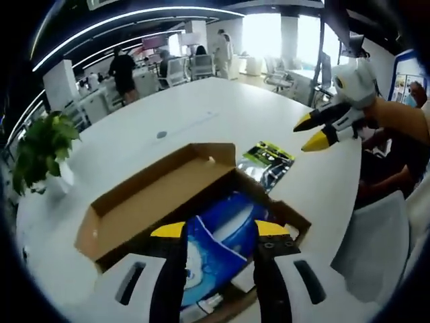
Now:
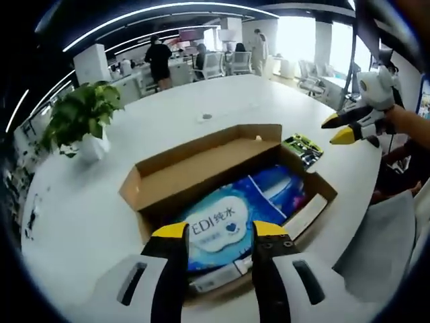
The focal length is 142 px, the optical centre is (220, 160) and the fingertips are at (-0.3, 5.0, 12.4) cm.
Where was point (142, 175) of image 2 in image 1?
[99, 215]
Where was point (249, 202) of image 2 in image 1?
[201, 246]
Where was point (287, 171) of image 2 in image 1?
[247, 198]
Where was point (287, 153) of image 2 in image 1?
[245, 178]
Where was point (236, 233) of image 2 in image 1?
[192, 279]
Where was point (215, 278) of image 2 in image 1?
[184, 316]
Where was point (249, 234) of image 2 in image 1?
[207, 278]
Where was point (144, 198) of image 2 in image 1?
[100, 246]
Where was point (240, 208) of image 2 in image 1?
[192, 252]
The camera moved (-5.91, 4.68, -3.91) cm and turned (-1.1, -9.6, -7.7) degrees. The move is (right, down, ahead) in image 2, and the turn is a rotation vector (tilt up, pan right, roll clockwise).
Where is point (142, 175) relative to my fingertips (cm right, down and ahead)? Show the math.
Same point in image 1: (99, 215)
Lens distortion: too large to triangulate
Estimated depth ≈ 30.5 cm
Right of the camera ≈ -18.9 cm
Down from the camera ≈ 3.7 cm
Offset = (right, down, depth) − fingertips = (-18.9, 3.7, 30.5) − (-0.3, 5.0, 12.4) = (-18.6, -1.3, 18.1) cm
Is that point where the fingertips would close? no
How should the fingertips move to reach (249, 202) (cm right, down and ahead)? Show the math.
Same point in image 1: (201, 246)
Lens distortion: too large to triangulate
Estimated depth ≈ 21.8 cm
Right of the camera ≈ 4.7 cm
Down from the camera ≈ 6.7 cm
Offset = (right, down, depth) − fingertips = (4.7, 6.7, 21.8) − (-0.3, 5.0, 12.4) = (5.0, 1.7, 9.4) cm
Is that point where the fingertips would close? no
